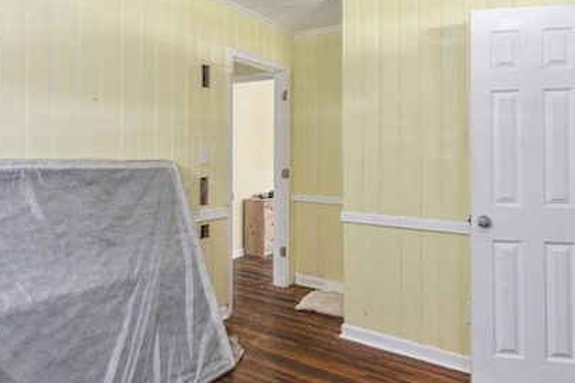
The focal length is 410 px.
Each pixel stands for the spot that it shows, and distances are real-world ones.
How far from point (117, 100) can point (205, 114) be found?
0.74 meters

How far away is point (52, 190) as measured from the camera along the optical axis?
2.09 metres

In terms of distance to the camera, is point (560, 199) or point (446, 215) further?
point (446, 215)

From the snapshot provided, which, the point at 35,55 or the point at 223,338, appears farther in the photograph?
the point at 223,338

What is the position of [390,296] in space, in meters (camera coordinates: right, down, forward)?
(0.71, 0.72, 2.90)

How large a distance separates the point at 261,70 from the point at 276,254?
1851mm

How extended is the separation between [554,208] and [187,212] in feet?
6.93

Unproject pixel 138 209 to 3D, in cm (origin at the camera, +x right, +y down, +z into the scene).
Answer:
(-87, 10, 244)

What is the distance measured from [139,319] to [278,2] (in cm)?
248

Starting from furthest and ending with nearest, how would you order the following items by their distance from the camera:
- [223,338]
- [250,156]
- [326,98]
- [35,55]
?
[250,156] → [326,98] → [223,338] → [35,55]

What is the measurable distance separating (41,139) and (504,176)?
2491 millimetres

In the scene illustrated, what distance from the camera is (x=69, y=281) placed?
6.67 ft

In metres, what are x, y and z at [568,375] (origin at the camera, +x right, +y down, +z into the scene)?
(1.48, 0.96, 2.22)

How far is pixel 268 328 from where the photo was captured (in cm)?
323

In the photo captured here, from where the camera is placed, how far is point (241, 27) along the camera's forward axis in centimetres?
341

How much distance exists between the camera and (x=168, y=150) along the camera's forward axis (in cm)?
286

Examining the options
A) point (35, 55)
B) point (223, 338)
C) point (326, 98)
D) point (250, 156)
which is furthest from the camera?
point (250, 156)

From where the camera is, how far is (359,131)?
9.70 ft

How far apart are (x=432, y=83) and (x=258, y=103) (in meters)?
3.49

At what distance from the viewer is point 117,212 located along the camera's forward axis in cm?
233

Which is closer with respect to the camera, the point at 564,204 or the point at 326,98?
the point at 564,204

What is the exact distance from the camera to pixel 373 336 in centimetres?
296

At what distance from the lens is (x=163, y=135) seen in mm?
2818
